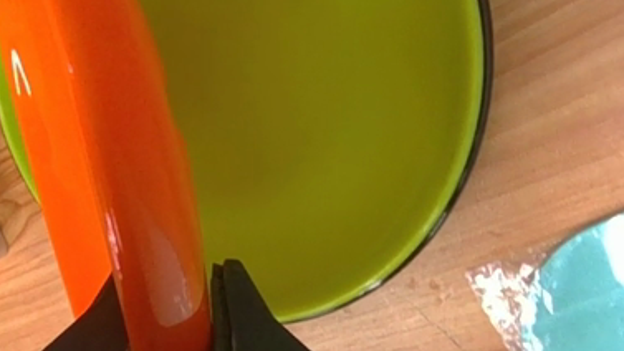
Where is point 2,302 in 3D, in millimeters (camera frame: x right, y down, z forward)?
(-129, 53, 281)

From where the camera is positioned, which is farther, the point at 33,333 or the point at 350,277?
the point at 33,333

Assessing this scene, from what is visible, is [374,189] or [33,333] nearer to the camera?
[374,189]

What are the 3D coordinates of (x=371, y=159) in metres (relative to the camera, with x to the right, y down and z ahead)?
(0.015, -0.004, 0.195)

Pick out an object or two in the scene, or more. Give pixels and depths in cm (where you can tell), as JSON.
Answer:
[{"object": "lime green plate", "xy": [290, 42], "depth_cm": 19.7}, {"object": "orange plate", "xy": [76, 75]}]

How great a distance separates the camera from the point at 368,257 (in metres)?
0.196

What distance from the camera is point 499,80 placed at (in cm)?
19.9

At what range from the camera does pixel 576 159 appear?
0.198 meters

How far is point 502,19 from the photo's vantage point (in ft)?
0.638

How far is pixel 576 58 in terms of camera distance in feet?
0.629

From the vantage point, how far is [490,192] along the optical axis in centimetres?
20.7

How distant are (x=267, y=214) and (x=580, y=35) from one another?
0.306ft

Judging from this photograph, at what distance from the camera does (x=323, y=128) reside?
200 mm

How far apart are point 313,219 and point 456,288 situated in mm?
48

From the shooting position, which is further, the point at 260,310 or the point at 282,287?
the point at 282,287

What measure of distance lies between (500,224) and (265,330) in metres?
0.123

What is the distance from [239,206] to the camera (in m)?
0.213

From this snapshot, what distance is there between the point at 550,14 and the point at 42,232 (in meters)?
0.190
